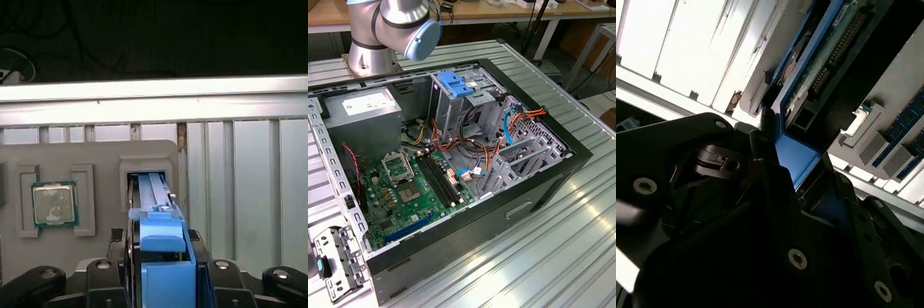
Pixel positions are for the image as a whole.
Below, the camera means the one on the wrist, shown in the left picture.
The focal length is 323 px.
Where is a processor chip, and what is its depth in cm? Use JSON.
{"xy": [54, 204], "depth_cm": 26.2}
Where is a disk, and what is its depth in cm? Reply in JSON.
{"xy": [152, 189], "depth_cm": 19.2}
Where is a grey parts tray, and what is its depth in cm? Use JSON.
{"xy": [97, 155], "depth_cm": 27.3}
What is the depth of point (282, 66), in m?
1.10
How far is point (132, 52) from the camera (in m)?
1.10
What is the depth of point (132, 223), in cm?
14.1
